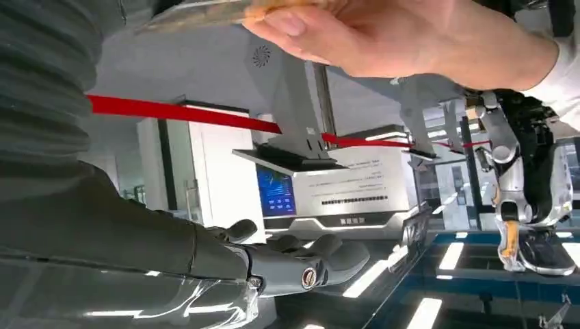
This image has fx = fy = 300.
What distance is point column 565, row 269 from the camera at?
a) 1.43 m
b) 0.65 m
a
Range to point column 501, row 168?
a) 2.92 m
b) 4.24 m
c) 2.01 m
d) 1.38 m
d
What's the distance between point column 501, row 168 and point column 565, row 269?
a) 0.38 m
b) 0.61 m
b
